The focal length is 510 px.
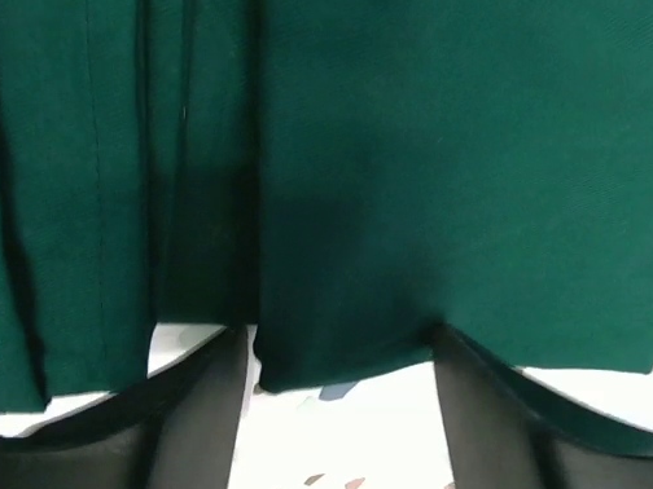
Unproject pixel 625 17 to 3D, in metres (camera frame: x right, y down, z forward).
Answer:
(0.056, -0.042, 0.094)

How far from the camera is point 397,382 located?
18.1 cm

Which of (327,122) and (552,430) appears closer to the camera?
(552,430)

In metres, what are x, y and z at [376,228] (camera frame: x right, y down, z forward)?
(0.011, -0.003, 0.110)

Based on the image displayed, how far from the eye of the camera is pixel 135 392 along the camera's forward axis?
0.093m

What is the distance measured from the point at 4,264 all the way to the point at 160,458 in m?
0.045

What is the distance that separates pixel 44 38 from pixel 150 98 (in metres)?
0.017

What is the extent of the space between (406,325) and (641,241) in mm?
66

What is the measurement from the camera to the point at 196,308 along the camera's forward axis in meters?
0.131

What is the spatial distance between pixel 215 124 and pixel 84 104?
0.074 ft

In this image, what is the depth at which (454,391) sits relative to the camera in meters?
0.116

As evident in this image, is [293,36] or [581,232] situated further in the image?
[581,232]

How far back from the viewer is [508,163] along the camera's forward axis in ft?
0.353

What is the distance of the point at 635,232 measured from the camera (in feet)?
0.421

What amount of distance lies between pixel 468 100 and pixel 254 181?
45mm

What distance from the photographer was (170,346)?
148 mm

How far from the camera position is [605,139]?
110 mm

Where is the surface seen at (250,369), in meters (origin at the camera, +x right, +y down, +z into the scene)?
(-0.024, 0.039, 0.159)

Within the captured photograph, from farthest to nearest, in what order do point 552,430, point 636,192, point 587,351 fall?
point 587,351 → point 636,192 → point 552,430

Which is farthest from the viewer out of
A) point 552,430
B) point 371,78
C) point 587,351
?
point 587,351

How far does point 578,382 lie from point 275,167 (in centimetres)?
17.9

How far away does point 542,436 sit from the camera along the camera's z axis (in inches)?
2.60

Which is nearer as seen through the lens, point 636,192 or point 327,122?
point 327,122
